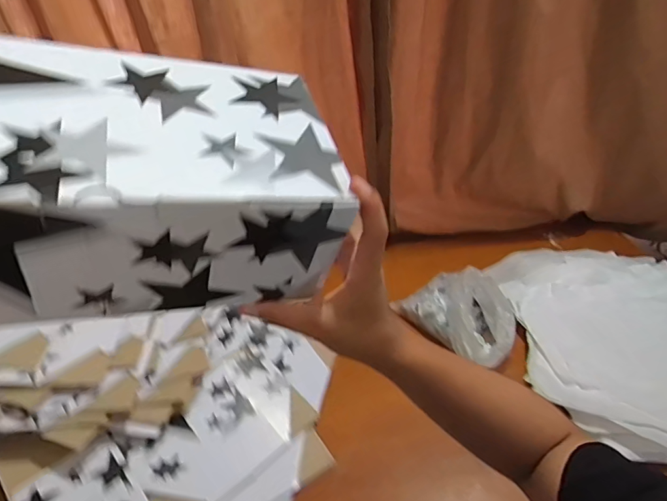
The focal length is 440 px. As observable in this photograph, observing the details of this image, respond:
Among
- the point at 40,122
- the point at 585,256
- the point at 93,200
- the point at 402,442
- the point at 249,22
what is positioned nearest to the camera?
the point at 93,200

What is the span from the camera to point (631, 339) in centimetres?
91.7

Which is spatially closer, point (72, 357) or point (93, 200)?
point (93, 200)

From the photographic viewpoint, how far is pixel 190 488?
67.1cm

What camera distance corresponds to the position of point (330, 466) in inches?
28.18

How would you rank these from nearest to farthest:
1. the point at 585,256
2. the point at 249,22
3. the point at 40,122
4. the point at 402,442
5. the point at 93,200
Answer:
the point at 93,200
the point at 40,122
the point at 402,442
the point at 249,22
the point at 585,256

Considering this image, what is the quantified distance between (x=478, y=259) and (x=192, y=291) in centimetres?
106.1

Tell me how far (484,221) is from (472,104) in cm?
34.4

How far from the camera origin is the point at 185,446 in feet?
2.327

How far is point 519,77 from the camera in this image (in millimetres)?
916

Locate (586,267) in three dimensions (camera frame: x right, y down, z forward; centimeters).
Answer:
(55.7, 3.7, 97.7)

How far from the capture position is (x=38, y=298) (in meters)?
0.247

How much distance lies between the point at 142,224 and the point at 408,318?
0.777m

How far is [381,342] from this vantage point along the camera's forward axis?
1.095 ft

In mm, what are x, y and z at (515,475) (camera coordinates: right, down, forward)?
(162, 201, 398)

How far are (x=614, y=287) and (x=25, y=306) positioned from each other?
1.043 m

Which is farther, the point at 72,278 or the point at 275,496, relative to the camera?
the point at 275,496

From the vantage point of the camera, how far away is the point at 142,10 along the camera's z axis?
0.824 m

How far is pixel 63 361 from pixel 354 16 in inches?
30.58

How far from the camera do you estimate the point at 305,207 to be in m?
0.254

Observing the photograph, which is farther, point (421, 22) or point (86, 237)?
point (421, 22)

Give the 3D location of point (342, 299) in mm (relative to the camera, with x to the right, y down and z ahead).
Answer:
(6, 34, 311)

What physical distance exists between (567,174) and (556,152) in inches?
3.02
